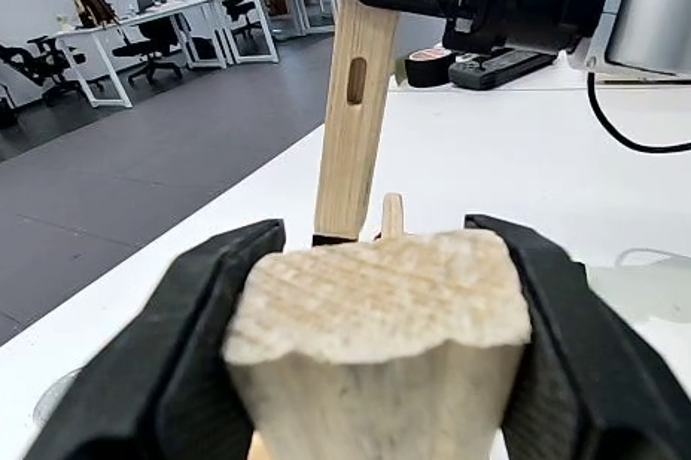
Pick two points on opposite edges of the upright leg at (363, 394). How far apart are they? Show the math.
Real size ≈ 4.0 cm
Opposite edges: (239, 394), (510, 394)
Apparent size = 510 - 239 = 271 px
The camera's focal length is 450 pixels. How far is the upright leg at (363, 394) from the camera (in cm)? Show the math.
Distance = focal length · real size / apparent size = 450 · 4.0 / 271 = 6.6 cm
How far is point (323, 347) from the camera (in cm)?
6.3
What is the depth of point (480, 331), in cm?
6.2
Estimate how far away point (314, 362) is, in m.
0.062
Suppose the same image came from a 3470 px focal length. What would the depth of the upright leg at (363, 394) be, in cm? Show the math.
Distance = focal length · real size / apparent size = 3470 · 4.0 / 271 = 51.2 cm
